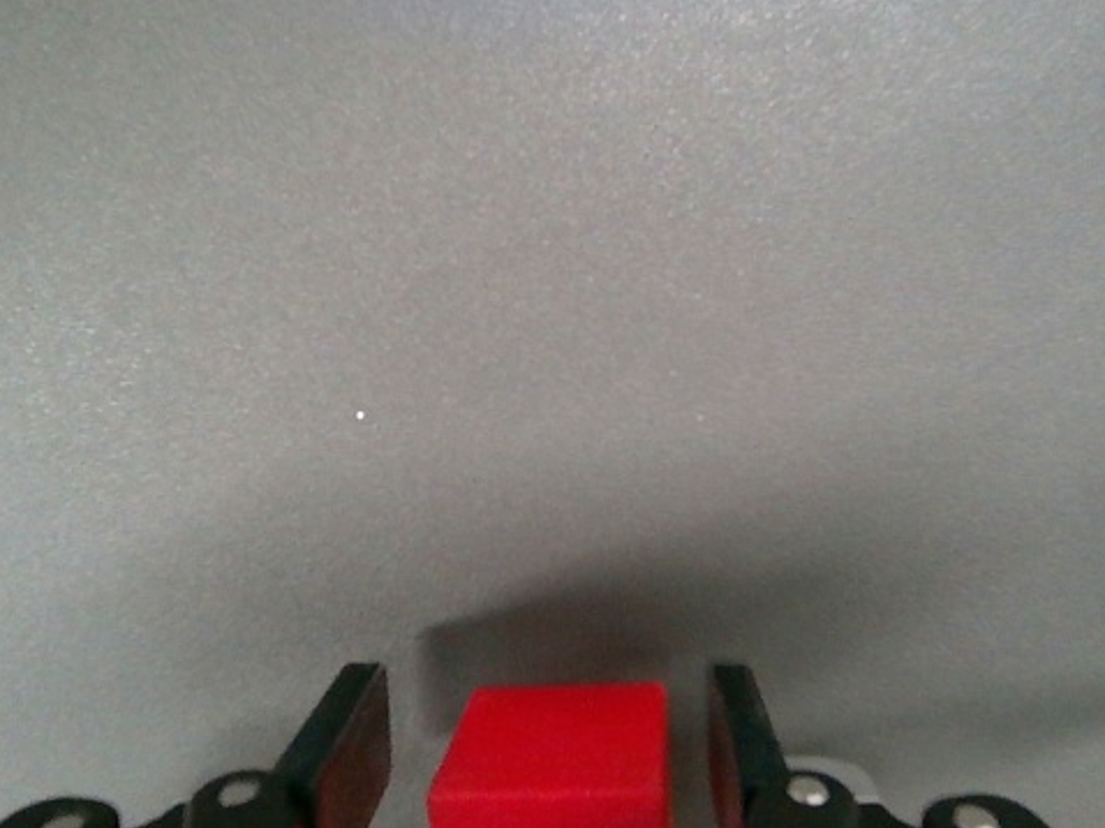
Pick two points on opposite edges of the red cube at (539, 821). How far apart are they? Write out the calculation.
Real span ≈ 3.3 cm
Edge pixels: (428, 825), (671, 818)
Apparent span = √((671 - 428)² + (825 - 818)²) = 243 px
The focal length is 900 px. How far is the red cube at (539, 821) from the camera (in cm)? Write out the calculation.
Depth = focal length × real span / apparent span = 900 × 3.3 / 243 = 12.2 cm
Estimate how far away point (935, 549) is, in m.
0.154
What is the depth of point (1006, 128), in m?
0.146
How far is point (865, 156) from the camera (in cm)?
14.9
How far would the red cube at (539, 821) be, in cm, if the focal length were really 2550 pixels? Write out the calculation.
Depth = focal length × real span / apparent span = 2550 × 3.3 / 243 = 34.6 cm
